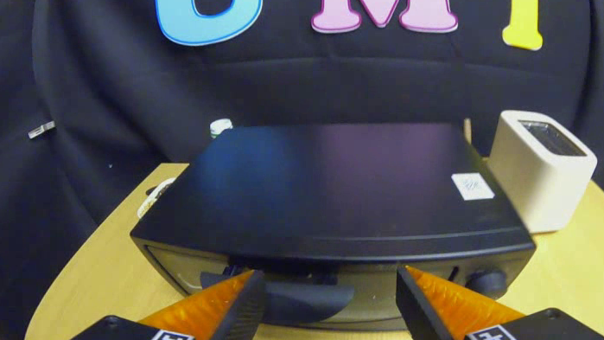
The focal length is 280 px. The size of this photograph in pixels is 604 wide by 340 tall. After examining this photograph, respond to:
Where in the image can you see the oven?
(335, 208)

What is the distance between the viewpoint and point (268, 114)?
79.5cm

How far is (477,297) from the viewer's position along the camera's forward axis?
96mm

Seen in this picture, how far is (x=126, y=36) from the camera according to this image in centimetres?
64.4

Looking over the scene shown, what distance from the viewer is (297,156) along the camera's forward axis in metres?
0.292

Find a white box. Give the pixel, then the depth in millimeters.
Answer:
(538,169), 302 millimeters

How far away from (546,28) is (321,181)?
0.972 meters

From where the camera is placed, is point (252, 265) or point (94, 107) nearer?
point (252, 265)

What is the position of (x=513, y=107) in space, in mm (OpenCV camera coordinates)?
(678, -227, 707)

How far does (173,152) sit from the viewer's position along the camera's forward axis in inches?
33.92

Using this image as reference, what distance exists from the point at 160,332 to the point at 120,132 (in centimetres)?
89.3

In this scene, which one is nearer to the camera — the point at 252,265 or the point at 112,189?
the point at 252,265

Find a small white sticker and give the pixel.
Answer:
[473, 186]

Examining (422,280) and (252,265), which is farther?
(252,265)

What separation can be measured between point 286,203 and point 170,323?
15.3 cm

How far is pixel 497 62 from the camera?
637 millimetres

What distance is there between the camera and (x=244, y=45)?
0.685 meters

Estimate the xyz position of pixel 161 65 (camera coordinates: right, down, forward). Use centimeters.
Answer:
(-42.9, -34.6, 71.6)

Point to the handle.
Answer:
[309, 298]

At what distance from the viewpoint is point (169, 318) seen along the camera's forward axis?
3.62 inches

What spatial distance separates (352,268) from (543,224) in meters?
0.380

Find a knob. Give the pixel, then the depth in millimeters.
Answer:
(486, 281), 161 millimeters

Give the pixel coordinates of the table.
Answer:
[603,268]
